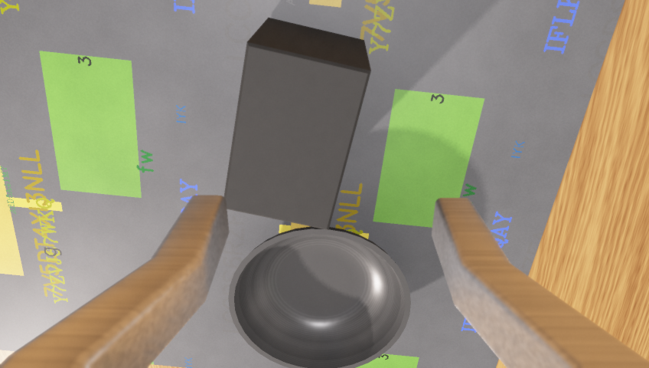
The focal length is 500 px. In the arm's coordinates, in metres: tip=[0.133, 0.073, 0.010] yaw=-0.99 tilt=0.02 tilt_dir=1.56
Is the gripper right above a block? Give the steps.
Block: at (295, 122)
Spot straight below the gripper: (332, 144)
Offset right in the image ~ -0.014 m
Offset up in the image ~ 0.008 m
Image right, in the arm's axes = (cos(yaw), sin(yaw)) = (cos(-0.99), sin(-0.99)) = (0.549, -0.836)
Image up, in the arm's axes = (-sin(yaw), cos(yaw)) = (0.836, 0.549)
Move = offset right * image right + offset up * image up = -0.014 * (0.549, -0.836) + 0.008 * (0.836, 0.549) = (-0.001, 0.016) m
New position = tip + move = (0.133, 0.073) + (-0.001, 0.016) = (0.132, 0.089) m
Length of the move = sqrt((-0.001)**2 + 0.016**2) = 0.016 m
Lined up (within 0.02 m)? 0.016 < 0.02, so yes
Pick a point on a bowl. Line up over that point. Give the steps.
Bowl: at (319, 299)
Spot straight below the gripper: (332, 144)
Offset right in the image ~ -0.007 m
Offset up in the image ~ -0.117 m
Image right, in the arm's axes = (cos(yaw), sin(yaw)) = (cos(-0.99), sin(-0.99)) = (0.549, -0.836)
Image up, in the arm's axes = (-sin(yaw), cos(yaw)) = (0.836, 0.549)
Move = offset right * image right + offset up * image up = -0.007 * (0.549, -0.836) + (-0.117) * (0.836, 0.549) = (-0.102, -0.058) m
New position = tip + move = (0.133, 0.073) + (-0.102, -0.058) = (0.031, 0.015) m
Length of the move = sqrt((-0.102)**2 + (-0.058)**2) = 0.117 m
Lined up to begin with (within 0.02 m)? 0.117 >= 0.02, so no
